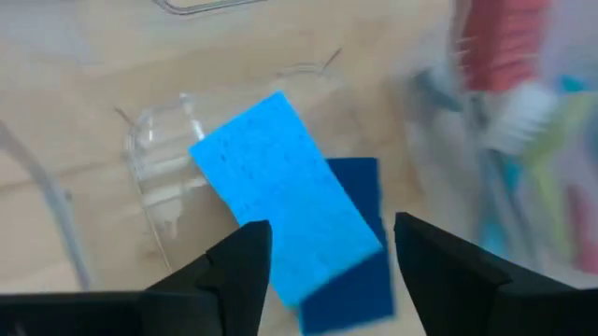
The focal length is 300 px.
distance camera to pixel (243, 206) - 0.159 meters
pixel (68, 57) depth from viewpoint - 0.168 meters
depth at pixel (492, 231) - 0.236 meters
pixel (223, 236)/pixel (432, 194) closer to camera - Pixel (223, 236)
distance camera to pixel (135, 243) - 0.168 meters
